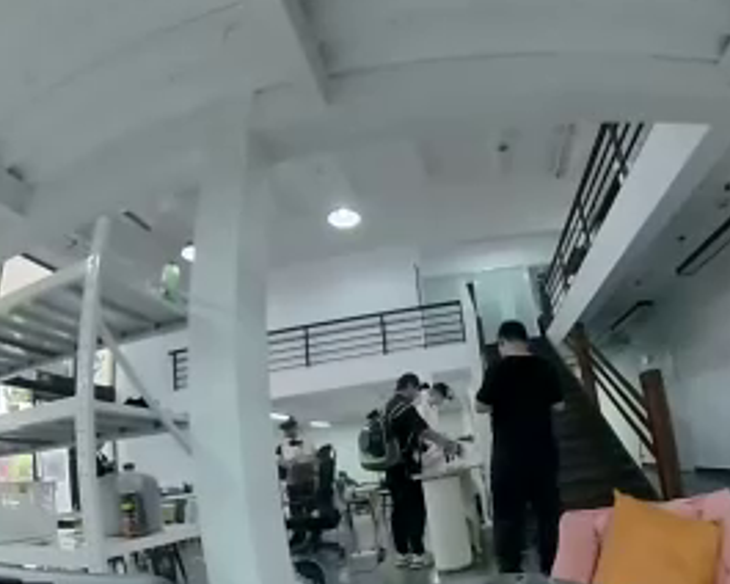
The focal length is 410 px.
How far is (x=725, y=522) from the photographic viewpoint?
78.1cm

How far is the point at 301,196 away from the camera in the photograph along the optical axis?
7486mm

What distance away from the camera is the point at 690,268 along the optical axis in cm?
306.1

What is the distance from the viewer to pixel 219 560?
1.299 m

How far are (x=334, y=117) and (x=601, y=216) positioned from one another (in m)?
3.108

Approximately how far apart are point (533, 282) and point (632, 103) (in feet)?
20.537

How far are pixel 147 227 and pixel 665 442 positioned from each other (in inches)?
288.20

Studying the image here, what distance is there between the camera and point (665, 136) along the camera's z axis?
212.8cm

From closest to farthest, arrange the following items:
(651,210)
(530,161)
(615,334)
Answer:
(651,210) < (615,334) < (530,161)

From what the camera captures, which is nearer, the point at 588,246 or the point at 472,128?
the point at 472,128

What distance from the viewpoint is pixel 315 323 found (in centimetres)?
807.2

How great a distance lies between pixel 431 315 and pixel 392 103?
5.940 meters

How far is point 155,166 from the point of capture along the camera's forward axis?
2094 mm

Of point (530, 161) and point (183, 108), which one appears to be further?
point (530, 161)

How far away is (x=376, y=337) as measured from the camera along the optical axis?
7.613m

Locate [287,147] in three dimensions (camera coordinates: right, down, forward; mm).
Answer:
(-376, -674, 2053)

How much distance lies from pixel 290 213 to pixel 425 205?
238.1 centimetres

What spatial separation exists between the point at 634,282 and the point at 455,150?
3.599 m

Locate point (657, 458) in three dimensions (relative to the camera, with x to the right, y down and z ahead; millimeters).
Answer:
(2189, 1260, 2460)

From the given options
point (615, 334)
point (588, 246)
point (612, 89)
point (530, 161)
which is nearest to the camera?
point (612, 89)

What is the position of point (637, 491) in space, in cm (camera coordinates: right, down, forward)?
(217.4, 164.0, 263.4)

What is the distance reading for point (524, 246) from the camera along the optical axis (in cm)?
774.0

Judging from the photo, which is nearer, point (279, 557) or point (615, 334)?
point (279, 557)
